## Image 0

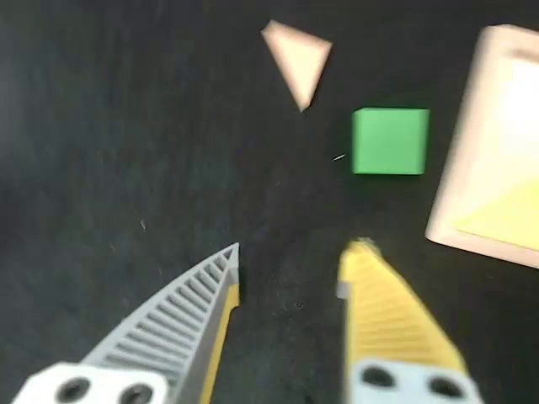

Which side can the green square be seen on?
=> right
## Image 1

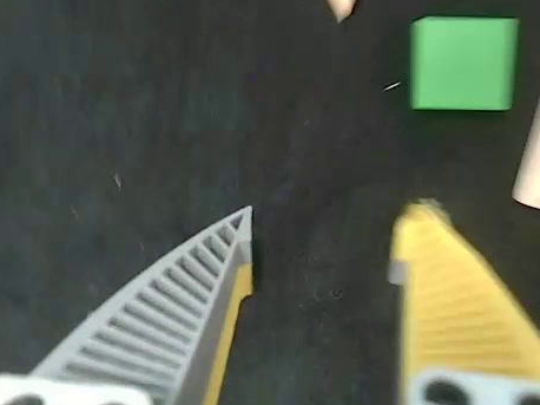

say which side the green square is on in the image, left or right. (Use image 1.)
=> right
